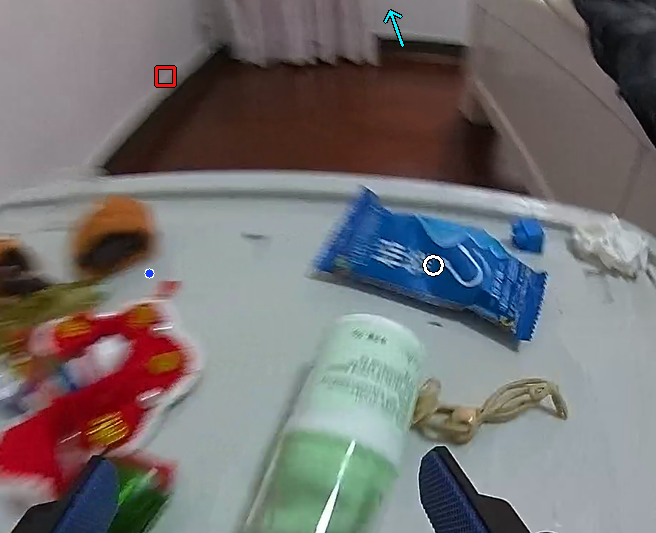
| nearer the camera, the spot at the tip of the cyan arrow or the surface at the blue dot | the surface at the blue dot |
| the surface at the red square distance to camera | 1.32 m |
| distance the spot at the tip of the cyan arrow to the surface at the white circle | 1.79 m |
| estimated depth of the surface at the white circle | 0.23 m |
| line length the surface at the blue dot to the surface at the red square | 1.30 m |
